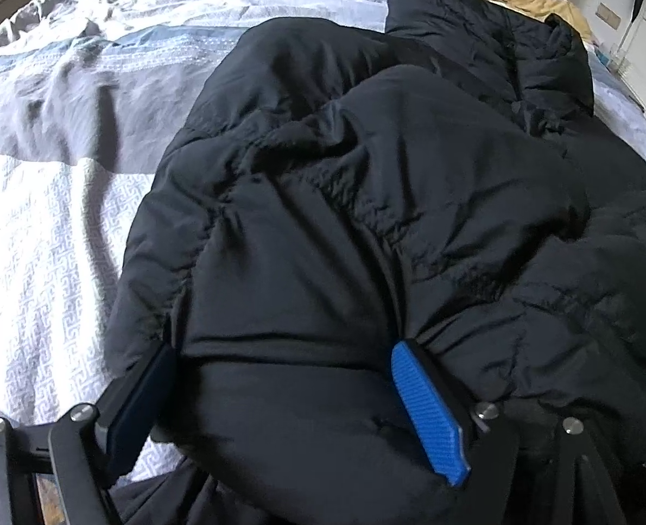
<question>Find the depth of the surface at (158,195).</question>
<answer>Its depth is about 12.2 centimetres.</answer>
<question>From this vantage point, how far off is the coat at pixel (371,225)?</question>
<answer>12.0 centimetres.</answer>
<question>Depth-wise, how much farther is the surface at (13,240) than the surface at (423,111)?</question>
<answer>I'd say 3.2 centimetres.</answer>
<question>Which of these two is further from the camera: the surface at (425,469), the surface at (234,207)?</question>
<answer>The surface at (234,207) is the more distant one.</answer>
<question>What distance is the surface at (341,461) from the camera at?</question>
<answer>I'd say 8.0 centimetres.</answer>
